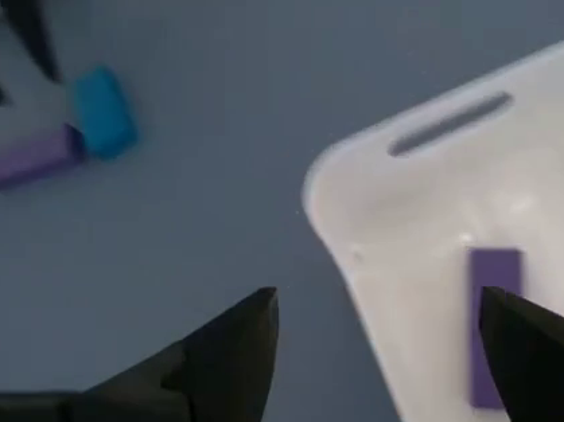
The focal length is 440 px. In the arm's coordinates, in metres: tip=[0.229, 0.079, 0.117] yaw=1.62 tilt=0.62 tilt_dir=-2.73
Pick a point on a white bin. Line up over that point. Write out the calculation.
White bin: at (548, 160)
Going straight down, the gripper lands at: (413, 315)
Error right in the image: about 0.073 m
Error up in the image: about 0.080 m
Image right, in the arm's axes = (cos(yaw), sin(yaw)) = (cos(1.62), sin(1.62)) = (-0.049, 0.999)
Image up, in the arm's axes = (-sin(yaw), cos(yaw)) = (-0.999, -0.049)
Move = error right * image right + error up * image up = 0.073 * (-0.049, 0.999) + 0.080 * (-0.999, -0.049) = (-0.083, 0.069) m
New position = tip + move = (0.229, 0.079) + (-0.083, 0.069) = (0.146, 0.148) m
Distance to move = sqrt((-0.083)^2 + 0.069^2) = 0.108 m
Lined up already (within 0.02 m)? 0.108 >= 0.02, so no
